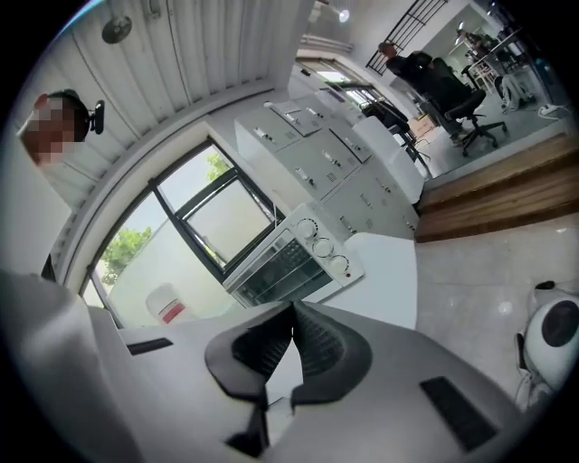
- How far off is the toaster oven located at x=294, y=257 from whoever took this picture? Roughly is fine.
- 400 millimetres.
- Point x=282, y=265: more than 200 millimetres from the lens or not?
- Yes.
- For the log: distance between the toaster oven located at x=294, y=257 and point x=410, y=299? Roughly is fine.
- 304 millimetres.
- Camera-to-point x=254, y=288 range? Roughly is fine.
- 475 millimetres.
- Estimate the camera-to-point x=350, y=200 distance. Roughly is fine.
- 945 millimetres.
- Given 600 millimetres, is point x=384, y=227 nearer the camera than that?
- No.
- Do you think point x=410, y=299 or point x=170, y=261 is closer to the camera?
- Point x=410, y=299.
